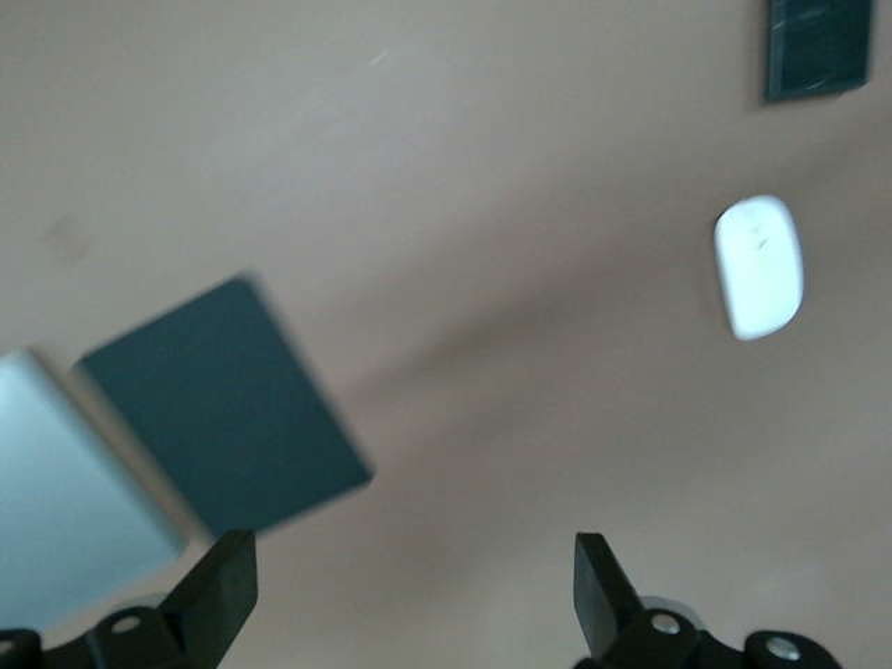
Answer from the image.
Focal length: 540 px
Give the two-axis move, ignoring depth, that centers the gripper on the mouse @ x=760, y=265. Answer in cm. Spell it out.
twenty-six centimetres right, then ten centimetres up
how far is the mouse @ x=760, y=265 in front of gripper along the direction its pointing
Answer in cm. Spell it out.
twenty-eight centimetres
